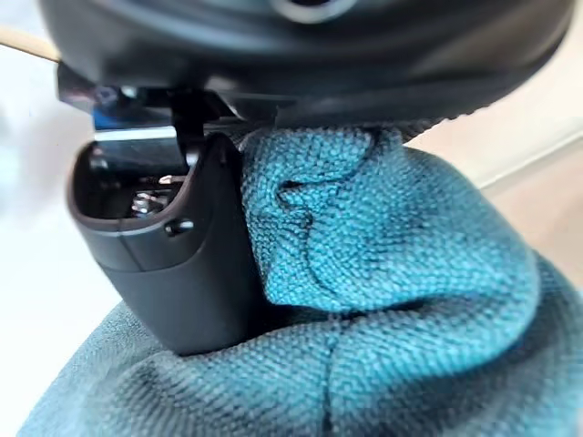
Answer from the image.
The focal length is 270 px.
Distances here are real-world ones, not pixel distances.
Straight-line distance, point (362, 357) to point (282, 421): 1 in.
